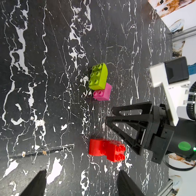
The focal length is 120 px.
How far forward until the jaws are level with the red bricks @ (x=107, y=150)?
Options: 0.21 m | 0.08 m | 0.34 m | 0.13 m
0.13 m
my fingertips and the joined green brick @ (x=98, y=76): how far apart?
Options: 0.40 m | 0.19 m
0.19 m
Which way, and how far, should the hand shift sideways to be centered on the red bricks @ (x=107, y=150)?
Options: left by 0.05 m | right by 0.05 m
right by 0.05 m
